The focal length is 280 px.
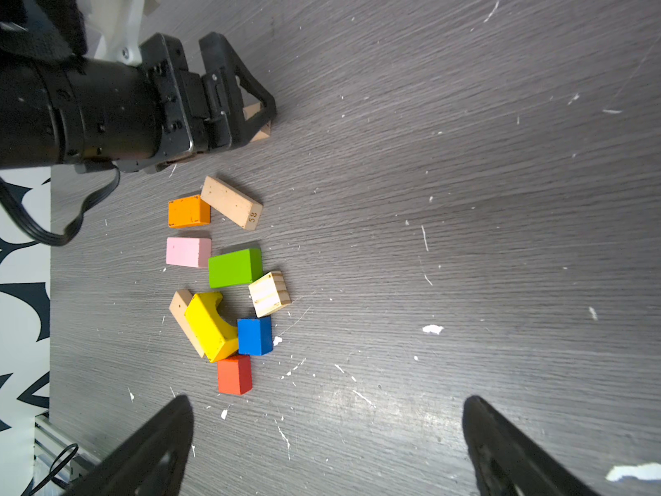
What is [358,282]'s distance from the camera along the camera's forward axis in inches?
8.29

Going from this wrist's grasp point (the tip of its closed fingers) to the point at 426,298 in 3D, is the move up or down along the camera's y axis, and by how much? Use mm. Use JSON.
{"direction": "up", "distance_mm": 19}

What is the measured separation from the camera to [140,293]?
14.78 inches

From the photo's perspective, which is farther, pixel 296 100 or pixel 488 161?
pixel 296 100

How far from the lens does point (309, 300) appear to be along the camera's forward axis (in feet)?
0.766

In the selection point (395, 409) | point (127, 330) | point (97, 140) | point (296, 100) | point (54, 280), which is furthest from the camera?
point (54, 280)

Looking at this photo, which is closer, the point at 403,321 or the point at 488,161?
the point at 488,161

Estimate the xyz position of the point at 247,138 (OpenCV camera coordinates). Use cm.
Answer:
(-6.0, -7.4, 20.2)

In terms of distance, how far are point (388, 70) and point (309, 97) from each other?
70 mm

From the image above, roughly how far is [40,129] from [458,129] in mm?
229

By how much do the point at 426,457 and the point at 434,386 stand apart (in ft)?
0.146

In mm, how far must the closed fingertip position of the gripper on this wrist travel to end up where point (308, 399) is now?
152

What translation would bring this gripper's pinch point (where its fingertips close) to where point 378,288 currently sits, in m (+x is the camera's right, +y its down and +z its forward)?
(0.035, -0.023, 0.109)

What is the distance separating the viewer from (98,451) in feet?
1.393

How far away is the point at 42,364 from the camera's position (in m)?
0.580

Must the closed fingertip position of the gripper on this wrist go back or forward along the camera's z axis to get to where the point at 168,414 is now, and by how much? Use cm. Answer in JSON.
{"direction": "back", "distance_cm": 2.1}

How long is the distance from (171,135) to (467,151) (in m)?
0.190

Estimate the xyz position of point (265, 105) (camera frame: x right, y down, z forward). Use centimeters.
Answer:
(-5.5, -11.3, 23.5)

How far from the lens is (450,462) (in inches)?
6.83

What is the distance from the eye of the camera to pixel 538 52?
0.520 ft

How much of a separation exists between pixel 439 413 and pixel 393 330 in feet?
0.182

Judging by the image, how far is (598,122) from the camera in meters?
0.144

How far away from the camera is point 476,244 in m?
0.171

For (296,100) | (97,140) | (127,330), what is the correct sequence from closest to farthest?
(97,140) < (296,100) < (127,330)

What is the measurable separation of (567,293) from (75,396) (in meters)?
0.688

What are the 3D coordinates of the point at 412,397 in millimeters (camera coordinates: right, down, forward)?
(56, 95, 187)

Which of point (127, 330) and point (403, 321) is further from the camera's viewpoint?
point (127, 330)
